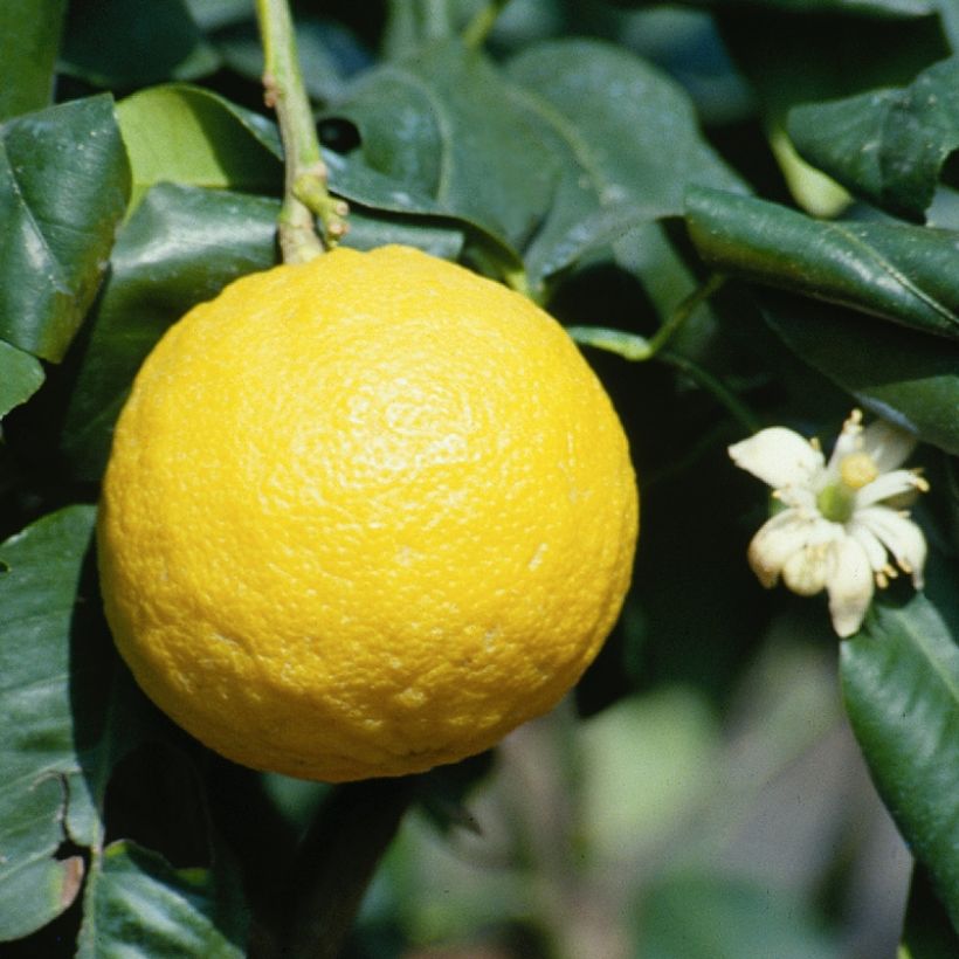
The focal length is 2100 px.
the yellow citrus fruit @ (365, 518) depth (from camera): 10.9 inches.
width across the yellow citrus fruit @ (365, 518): 2.9 inches.
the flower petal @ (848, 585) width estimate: 0.3 inches.
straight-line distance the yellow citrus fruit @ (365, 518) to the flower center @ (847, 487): 3.4 inches.
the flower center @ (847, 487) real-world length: 0.5 inches.
